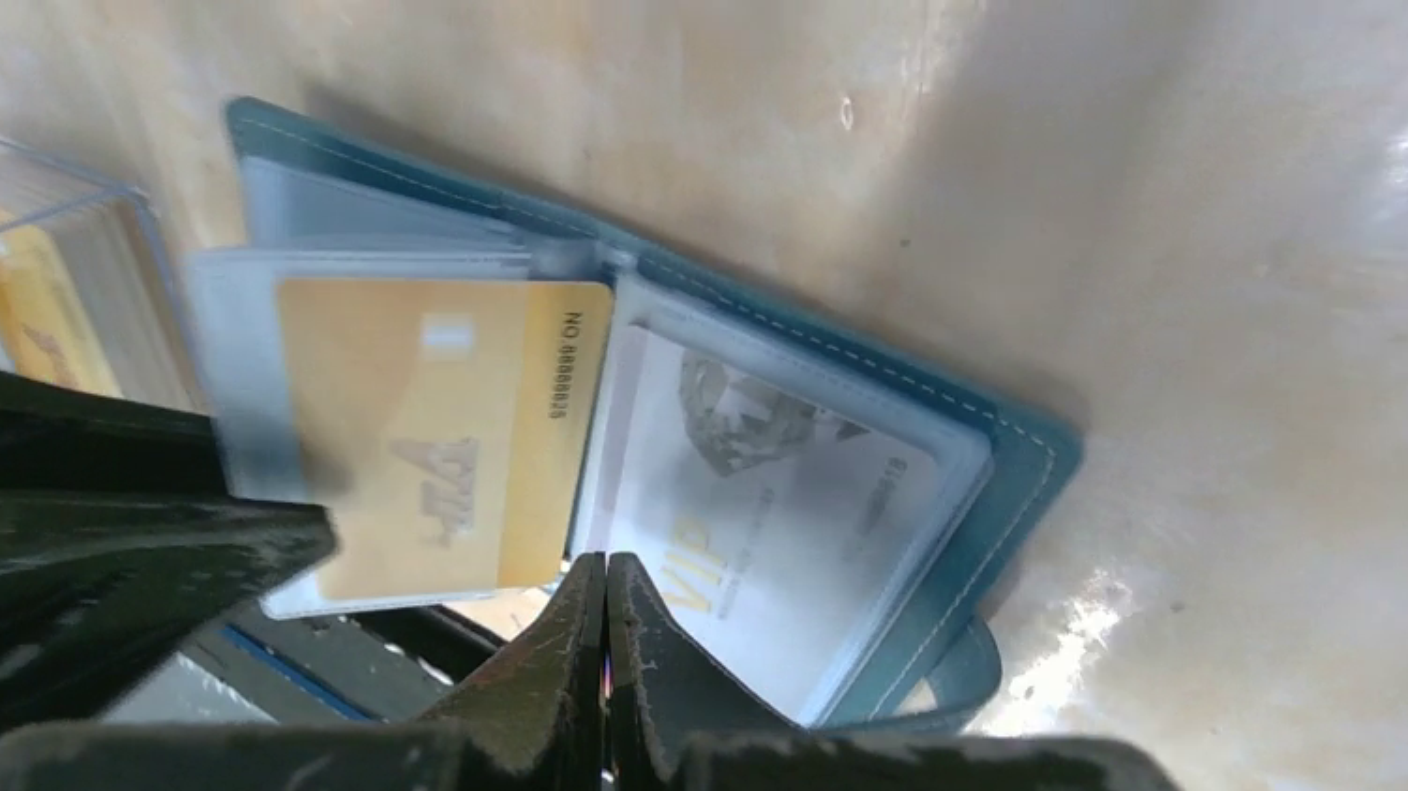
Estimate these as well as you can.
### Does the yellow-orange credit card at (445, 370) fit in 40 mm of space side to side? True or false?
False

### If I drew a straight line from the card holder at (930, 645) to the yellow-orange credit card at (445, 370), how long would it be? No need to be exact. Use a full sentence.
The 3D distance between the card holder at (930, 645) and the yellow-orange credit card at (445, 370) comes to 99 mm.

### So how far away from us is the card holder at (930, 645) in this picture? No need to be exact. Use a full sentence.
In camera coordinates, the card holder at (930, 645) has a depth of 146 mm.

